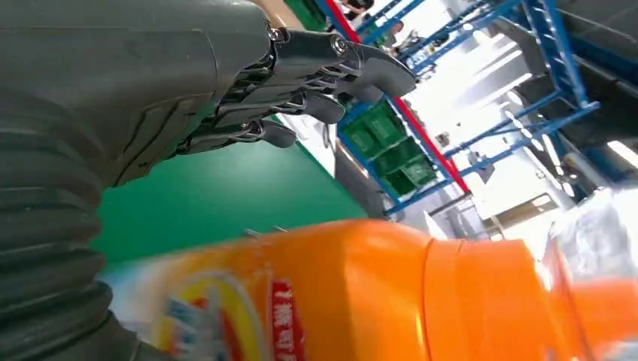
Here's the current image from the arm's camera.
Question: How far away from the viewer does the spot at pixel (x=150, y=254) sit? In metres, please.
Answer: 0.348 metres.

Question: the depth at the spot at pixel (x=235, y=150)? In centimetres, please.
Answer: 59.1 centimetres.

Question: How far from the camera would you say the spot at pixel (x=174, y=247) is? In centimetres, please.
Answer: 37.7 centimetres.

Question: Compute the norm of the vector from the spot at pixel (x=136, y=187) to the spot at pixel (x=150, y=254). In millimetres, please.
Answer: 86 millimetres.

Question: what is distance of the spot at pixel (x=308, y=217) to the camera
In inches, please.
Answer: 26.4 inches.

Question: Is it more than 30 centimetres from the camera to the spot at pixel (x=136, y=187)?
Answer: Yes.

